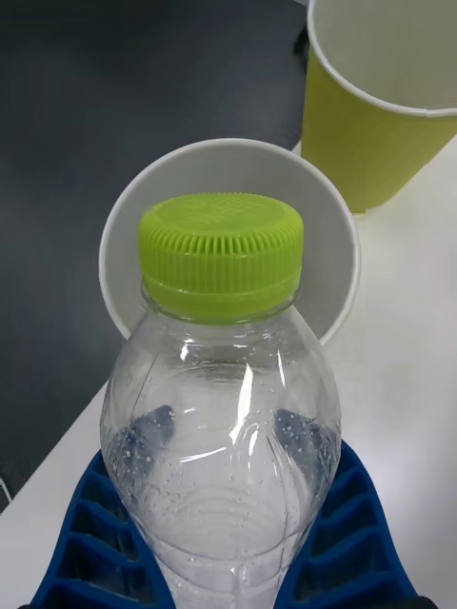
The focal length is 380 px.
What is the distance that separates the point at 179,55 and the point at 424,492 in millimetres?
1689

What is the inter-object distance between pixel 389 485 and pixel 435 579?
11.0 centimetres

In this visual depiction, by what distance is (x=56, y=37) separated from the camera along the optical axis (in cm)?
157.0

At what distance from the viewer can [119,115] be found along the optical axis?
4.770 ft

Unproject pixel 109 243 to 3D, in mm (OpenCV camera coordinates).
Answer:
(-97, -52, 309)

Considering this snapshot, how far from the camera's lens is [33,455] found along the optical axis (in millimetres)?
1191

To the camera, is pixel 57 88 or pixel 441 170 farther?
pixel 57 88

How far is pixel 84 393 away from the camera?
121.1cm

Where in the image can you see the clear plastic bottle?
(225, 400)

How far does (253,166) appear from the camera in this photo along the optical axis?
0.345 m

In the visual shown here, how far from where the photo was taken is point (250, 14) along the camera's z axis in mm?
1528

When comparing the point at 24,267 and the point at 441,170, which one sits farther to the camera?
the point at 24,267

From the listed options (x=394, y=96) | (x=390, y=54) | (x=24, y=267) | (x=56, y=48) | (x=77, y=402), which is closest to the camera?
(x=390, y=54)

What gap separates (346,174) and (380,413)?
1.007ft

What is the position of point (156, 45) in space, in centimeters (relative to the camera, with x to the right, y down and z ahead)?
(-29.1, -107.7, 152.8)

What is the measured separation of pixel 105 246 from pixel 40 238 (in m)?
1.219

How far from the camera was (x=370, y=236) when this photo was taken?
53.9 cm

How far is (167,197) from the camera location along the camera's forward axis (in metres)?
0.359
